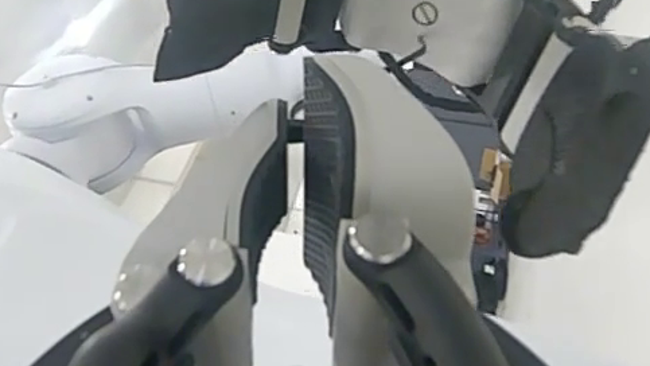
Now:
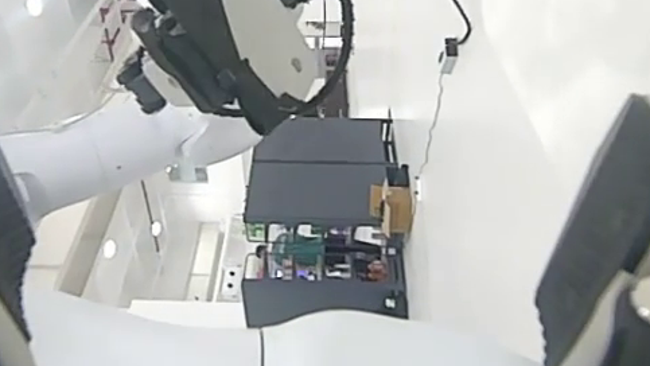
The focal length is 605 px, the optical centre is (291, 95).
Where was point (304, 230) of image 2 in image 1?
hidden
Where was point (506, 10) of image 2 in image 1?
out of view
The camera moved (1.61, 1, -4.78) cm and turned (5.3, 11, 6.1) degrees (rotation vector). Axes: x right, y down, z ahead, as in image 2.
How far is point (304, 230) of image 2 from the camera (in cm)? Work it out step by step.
In image 1: hidden, so can't triangulate
Estimated depth ≈ 547.5 cm
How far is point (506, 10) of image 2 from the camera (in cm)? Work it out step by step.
In image 1: out of view, so can't triangulate
Estimated depth ≈ 58.0 cm
